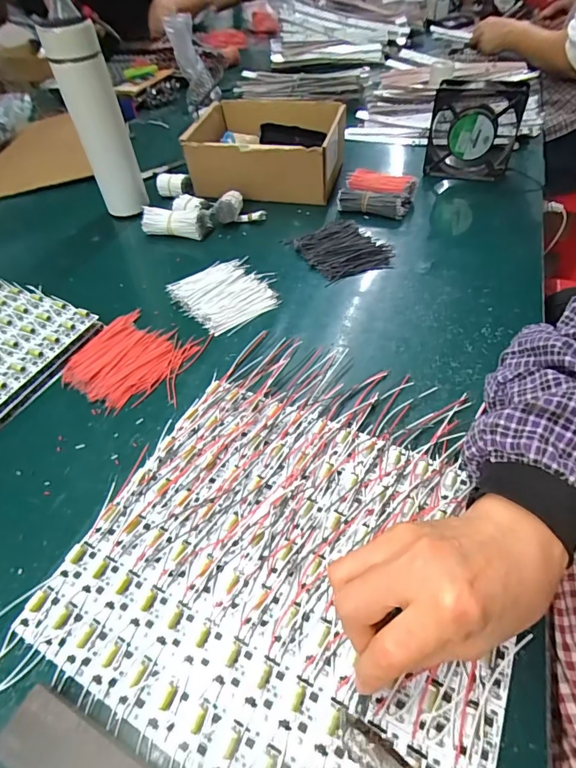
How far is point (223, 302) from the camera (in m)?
0.498
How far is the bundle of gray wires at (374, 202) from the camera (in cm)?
59.3
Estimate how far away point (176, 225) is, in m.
0.576
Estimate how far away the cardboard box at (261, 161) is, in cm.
66.0
